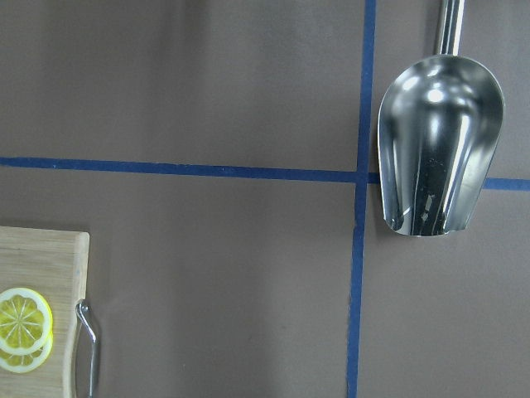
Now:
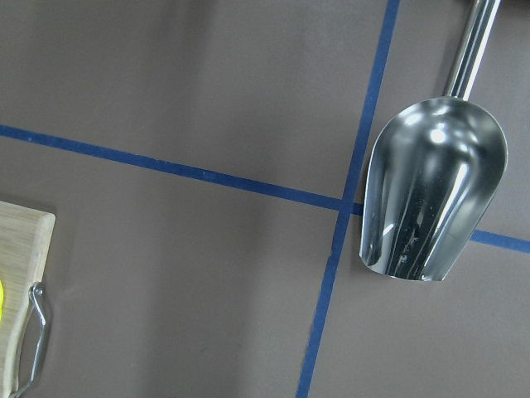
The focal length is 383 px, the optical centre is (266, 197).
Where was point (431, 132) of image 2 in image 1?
[429, 93]
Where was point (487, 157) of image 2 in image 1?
[485, 106]
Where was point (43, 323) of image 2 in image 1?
[93, 339]
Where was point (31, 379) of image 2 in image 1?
[90, 395]
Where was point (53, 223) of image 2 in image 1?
[88, 241]
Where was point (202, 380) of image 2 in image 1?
[253, 367]
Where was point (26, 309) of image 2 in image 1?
[75, 327]
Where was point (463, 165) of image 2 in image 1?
[464, 118]
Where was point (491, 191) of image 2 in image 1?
[495, 137]
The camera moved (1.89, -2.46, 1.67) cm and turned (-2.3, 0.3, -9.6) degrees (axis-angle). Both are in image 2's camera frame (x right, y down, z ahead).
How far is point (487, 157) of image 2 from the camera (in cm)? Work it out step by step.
Same point in image 1: (485, 106)
Lens distortion: small
Corrected for the turn = (485, 106) rotated by (2.3, -0.3, 9.6) degrees = (498, 128)
Shift in y = 128 - 157 = -29 px
Pixels from centre = 128 - 197 = -69 px
Depth = (focal length * move down - pixels from centre * move ahead) / shift = (383 * (-2.46) - (-69) * 1.67) / (-29) = (-942.18 - (-115.23)) / (-29) = -826.95 / (-29) = 28.5 cm
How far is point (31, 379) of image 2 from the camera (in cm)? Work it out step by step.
Same point in image 1: (90, 395)
Lens distortion: small
Corrected for the turn = (90, 395) rotated by (2.3, -0.3, 9.6) degrees = (62, 345)
Shift in y = 345 - 379 = -34 px
Pixels from centre = 345 - 197 = 148 px
Depth = (focal length * move down - pixels from centre * move ahead) / shift = (383 * (-2.46) - 148 * 1.67) / (-34) = (-942.18 - 247.16) / (-34) = -1189.34 / (-34) = 35.0 cm
